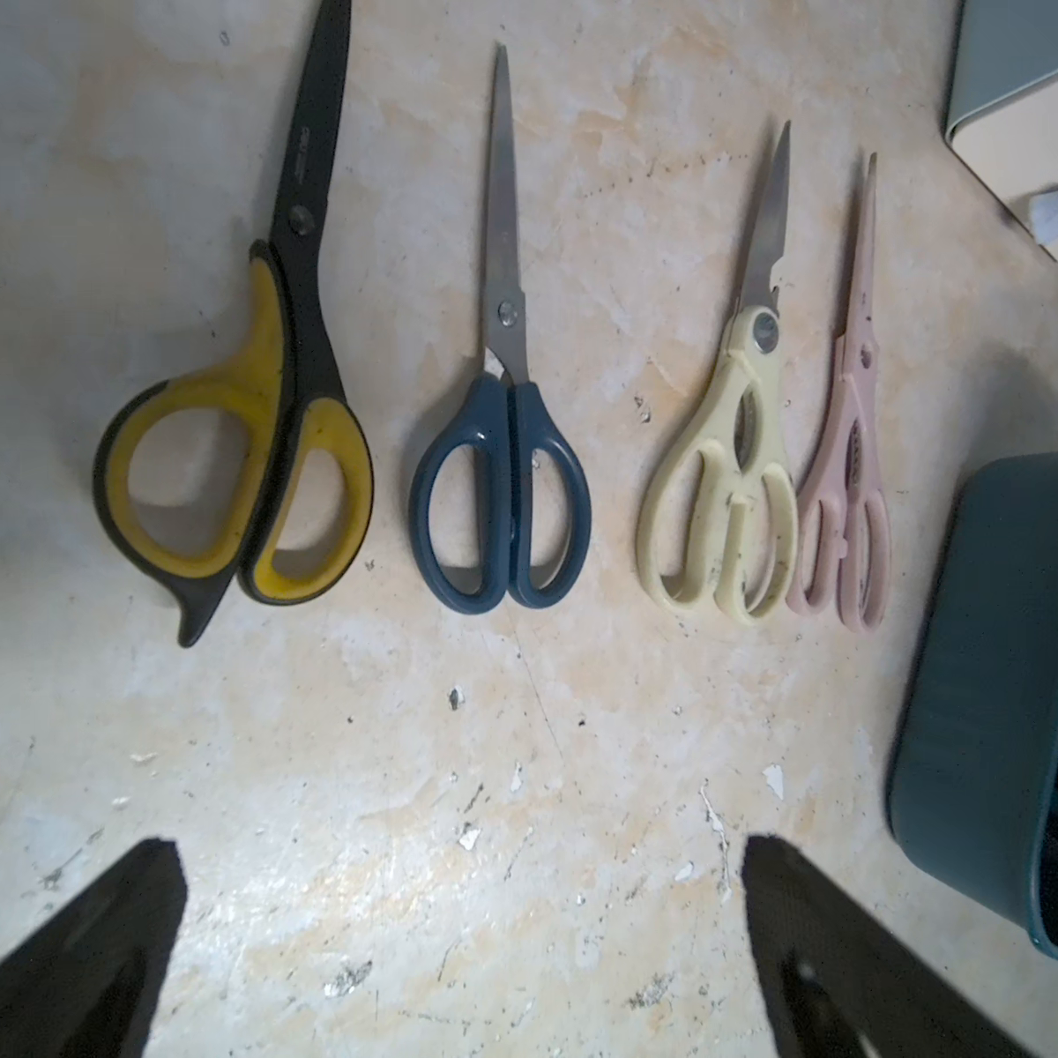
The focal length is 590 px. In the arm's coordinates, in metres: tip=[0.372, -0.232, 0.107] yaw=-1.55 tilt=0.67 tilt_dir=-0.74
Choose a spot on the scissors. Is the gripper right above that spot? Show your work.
Scissors: at (273, 383)
Spot straight below the gripper: (325, 717)
Offset right in the picture ≈ -0.017 m
Offset up in the picture ≈ 0.086 m
Picture right, in the arm's axes = (cos(yaw), sin(yaw)) = (cos(-1.55), sin(-1.55)) = (0.021, -1.000)
Picture up, in the arm's axes = (-sin(yaw), cos(yaw)) = (1.000, 0.021)
Move = offset right × picture right + offset up × picture up = -0.017 × (0.021, -1.000) + 0.086 × (1.000, 0.021) = (0.086, 0.019) m
New position = tip + move = (0.372, -0.232) + (0.086, 0.019) = (0.458, -0.213) m
Length of the move = √(0.086² + 0.019²) = 0.088 m
Lined up (within 0.02 m)? 0.088 ≥ 0.02, so no
